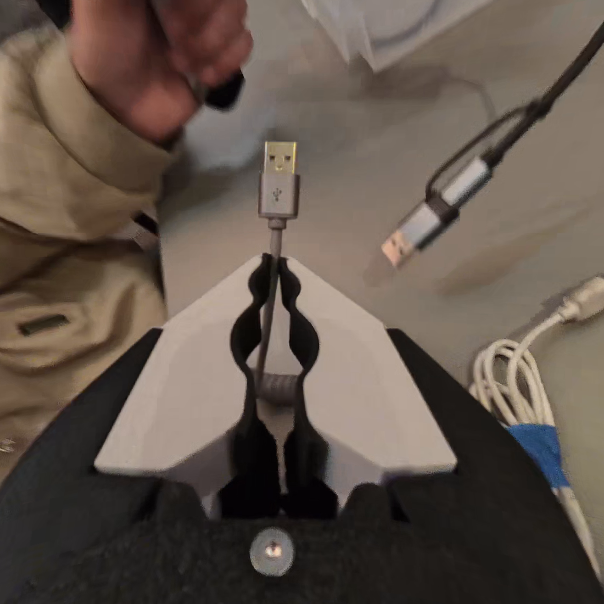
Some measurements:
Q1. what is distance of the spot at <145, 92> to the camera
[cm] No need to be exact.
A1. Roughly 23 cm

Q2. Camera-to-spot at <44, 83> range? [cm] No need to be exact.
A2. Roughly 22 cm

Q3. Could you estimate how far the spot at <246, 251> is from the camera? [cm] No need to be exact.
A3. Roughly 26 cm

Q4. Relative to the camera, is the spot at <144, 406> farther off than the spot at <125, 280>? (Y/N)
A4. N

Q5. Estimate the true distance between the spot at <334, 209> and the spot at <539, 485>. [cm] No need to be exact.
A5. Roughly 21 cm

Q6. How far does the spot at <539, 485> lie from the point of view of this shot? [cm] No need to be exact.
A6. Roughly 6 cm

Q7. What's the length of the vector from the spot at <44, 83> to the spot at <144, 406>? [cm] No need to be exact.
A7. Roughly 26 cm

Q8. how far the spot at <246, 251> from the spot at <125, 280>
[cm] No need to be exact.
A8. Roughly 14 cm

